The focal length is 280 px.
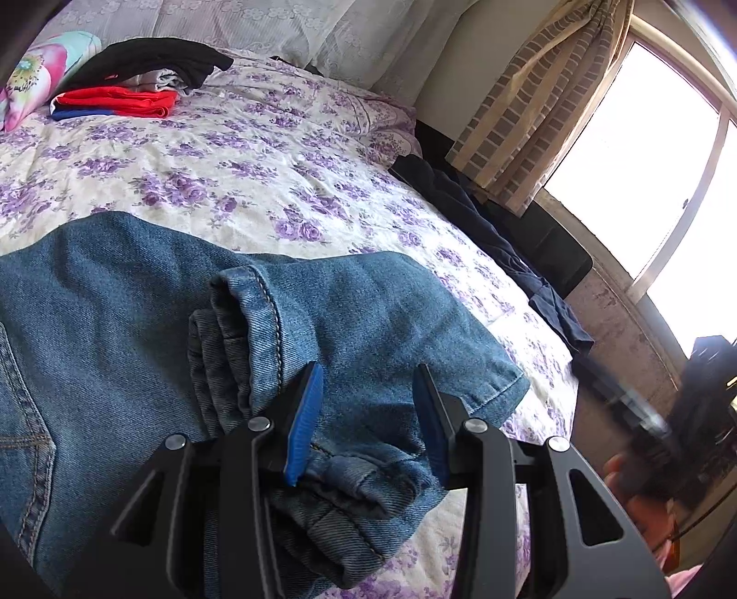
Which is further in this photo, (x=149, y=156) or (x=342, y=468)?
(x=149, y=156)

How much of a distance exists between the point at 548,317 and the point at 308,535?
481 mm

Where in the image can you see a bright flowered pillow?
[28,79]

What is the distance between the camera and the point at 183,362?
0.09 m

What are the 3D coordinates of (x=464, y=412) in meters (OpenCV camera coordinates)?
(0.032, 0.036, 0.085)

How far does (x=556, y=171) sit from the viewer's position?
2.489 feet

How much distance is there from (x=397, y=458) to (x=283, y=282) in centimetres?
9.0

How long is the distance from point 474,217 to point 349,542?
55.2 cm

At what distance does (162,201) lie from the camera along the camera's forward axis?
15.7 cm

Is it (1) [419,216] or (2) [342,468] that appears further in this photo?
(1) [419,216]

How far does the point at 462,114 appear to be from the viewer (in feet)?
2.56

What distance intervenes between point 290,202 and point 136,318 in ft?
0.61

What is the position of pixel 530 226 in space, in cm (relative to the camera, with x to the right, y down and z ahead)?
(50.3, -23.4, 74.0)

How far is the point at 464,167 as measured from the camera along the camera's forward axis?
70.2cm

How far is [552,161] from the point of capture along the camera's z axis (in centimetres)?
60.8

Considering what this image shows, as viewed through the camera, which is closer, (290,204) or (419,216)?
(290,204)

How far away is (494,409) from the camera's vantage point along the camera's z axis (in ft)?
0.47

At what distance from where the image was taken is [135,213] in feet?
0.45
